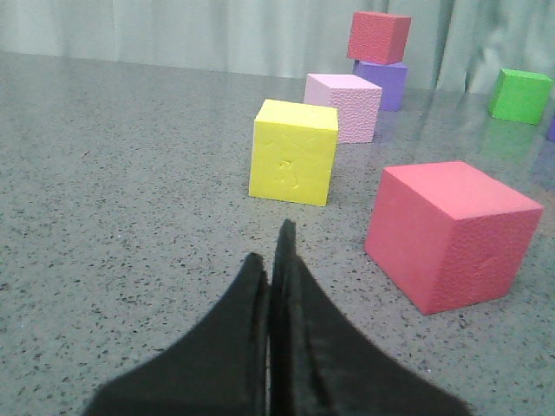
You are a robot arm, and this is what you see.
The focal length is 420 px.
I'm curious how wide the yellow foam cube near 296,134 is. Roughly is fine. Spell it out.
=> sixty millimetres
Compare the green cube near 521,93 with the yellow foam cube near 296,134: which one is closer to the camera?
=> the yellow foam cube
